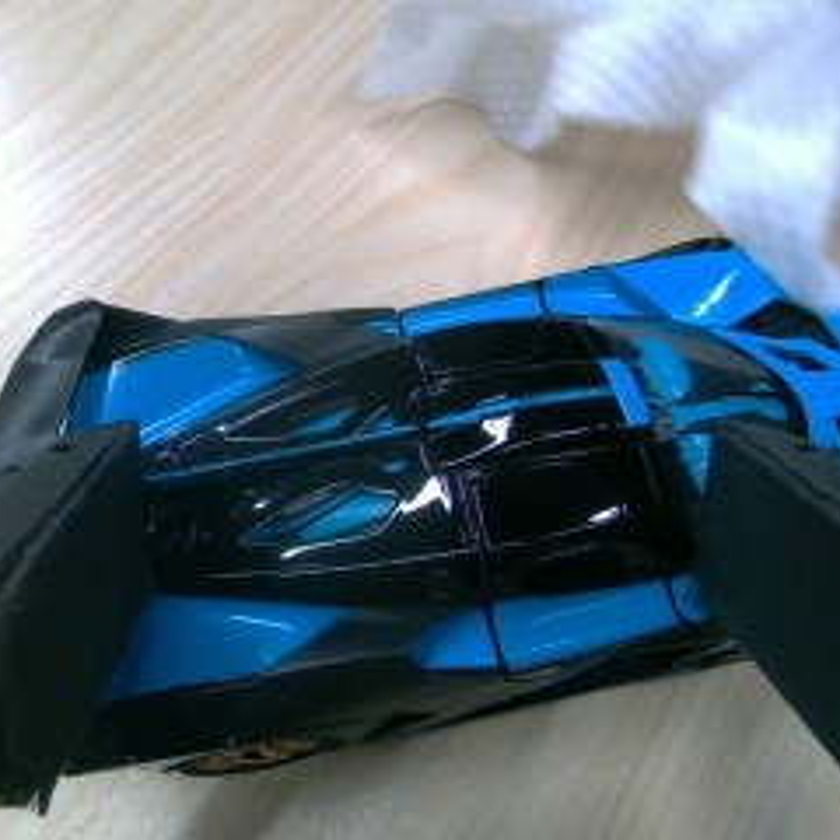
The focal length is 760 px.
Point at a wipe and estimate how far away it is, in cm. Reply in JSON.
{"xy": [754, 71], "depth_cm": 14.2}
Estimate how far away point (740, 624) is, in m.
0.08
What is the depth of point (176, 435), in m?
0.10
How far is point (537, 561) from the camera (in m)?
0.10
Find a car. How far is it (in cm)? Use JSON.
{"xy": [425, 463], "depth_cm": 10.1}
